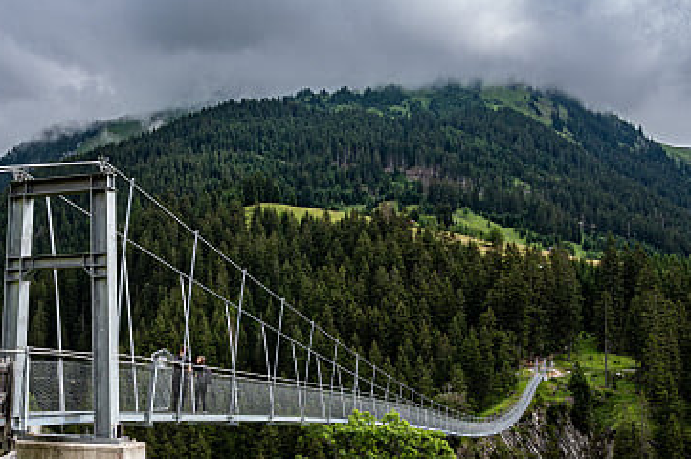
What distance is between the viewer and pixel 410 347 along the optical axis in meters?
79.1

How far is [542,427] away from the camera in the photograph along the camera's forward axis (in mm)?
66828

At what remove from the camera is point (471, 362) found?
7636 centimetres

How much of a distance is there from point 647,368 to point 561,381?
8.79 metres

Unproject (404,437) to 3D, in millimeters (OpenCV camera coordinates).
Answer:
(2385, 8613, 28183)

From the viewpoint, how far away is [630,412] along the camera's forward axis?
71898mm

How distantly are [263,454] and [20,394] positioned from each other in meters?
44.9

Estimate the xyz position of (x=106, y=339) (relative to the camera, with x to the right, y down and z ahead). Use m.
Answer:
(-4.14, 1.92, 11.60)

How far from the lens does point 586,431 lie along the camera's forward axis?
6995 centimetres

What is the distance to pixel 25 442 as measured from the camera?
1075 cm

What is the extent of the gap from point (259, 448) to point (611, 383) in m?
45.8

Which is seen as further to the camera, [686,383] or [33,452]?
[686,383]

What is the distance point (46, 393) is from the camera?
11301mm

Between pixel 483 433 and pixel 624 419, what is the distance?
96.8ft

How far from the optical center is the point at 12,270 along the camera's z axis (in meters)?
12.0

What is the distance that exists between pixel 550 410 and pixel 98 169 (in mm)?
65159

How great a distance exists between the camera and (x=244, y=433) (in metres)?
52.8

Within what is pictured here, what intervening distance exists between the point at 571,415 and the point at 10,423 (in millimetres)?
68121

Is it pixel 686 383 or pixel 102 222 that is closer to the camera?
pixel 102 222

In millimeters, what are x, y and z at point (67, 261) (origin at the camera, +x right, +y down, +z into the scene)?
(-4884, 585, 11903)
